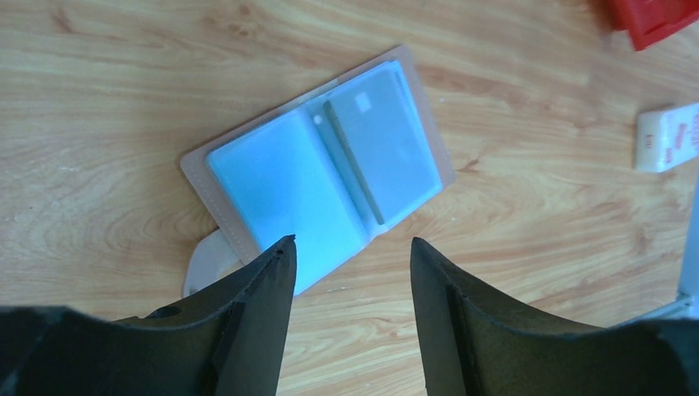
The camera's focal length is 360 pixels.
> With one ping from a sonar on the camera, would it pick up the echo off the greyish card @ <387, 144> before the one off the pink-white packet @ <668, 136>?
yes
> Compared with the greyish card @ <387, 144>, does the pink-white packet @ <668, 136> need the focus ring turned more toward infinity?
yes
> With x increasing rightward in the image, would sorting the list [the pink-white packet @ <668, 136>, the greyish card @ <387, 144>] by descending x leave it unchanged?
yes
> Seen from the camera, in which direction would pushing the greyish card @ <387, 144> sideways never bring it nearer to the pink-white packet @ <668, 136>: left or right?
left
